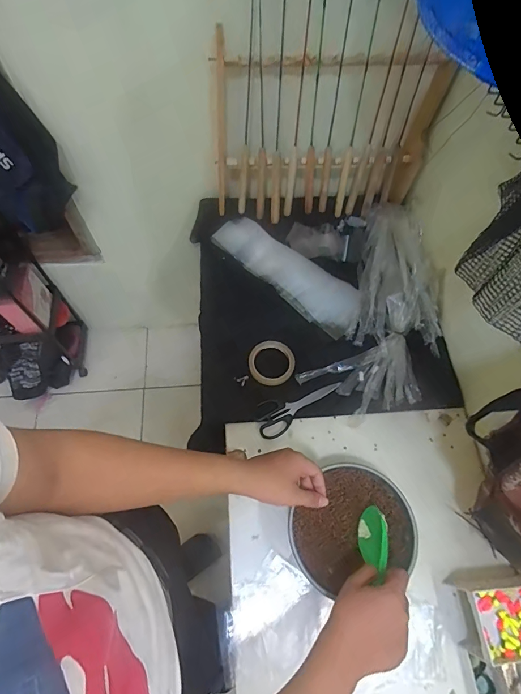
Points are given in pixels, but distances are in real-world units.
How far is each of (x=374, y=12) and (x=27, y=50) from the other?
0.587 m

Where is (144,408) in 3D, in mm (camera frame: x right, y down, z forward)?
(-457, 243, 1472)

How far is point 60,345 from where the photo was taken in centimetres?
135.1

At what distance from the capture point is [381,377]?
77.5 centimetres

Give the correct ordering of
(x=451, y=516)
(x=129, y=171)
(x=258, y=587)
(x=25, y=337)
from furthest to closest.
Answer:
(x=25, y=337), (x=129, y=171), (x=451, y=516), (x=258, y=587)

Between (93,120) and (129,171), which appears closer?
(93,120)

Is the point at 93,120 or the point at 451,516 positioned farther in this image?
the point at 93,120

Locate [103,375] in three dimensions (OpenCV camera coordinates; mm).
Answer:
(-621, 113, 1486)

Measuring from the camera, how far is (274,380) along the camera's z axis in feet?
2.559

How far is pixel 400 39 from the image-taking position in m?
0.694

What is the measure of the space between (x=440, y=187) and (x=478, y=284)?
2.362 feet

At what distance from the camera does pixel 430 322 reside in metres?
0.835

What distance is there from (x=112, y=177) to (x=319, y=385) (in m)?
0.775

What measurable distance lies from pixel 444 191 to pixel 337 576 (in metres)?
0.883

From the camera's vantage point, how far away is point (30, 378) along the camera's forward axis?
134.6 centimetres

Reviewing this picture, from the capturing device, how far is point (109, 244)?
48.19 inches

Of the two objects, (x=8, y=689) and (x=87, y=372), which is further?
(x=87, y=372)

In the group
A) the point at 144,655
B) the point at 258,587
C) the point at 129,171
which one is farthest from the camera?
the point at 129,171

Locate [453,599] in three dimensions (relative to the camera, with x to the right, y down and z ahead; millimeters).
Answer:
(325, 425, 632)

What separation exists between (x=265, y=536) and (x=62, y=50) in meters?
0.865

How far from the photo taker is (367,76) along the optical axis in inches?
29.34

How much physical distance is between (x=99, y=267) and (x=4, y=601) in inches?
48.42

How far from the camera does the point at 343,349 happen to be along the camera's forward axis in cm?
80.7
